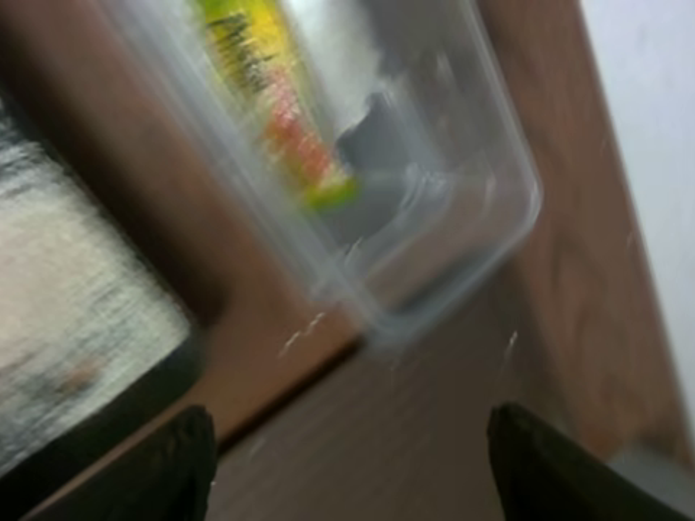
The range from the camera to the point at (x=563, y=427) is 49.2 cm.
Relative to the camera, the point at (x=19, y=421) sits at a depth of 26.8 cm.
In this image, the depth of the point at (x=312, y=411) is roughly 35.3 cm.
Comparing the point at (x=403, y=478) with the point at (x=634, y=313), the nearer to the camera is the point at (x=403, y=478).
The direct distance between the point at (x=634, y=313) and the point at (x=330, y=77) works out to 42.6 cm.
The scene depth at the point at (x=330, y=77) is 30.7 cm.
Looking through the camera, the point at (x=13, y=89) is about 23.7 cm away.
Measured in 3D, the distance from the point at (x=312, y=411) to the point at (x=563, y=427) is 29.7 cm.
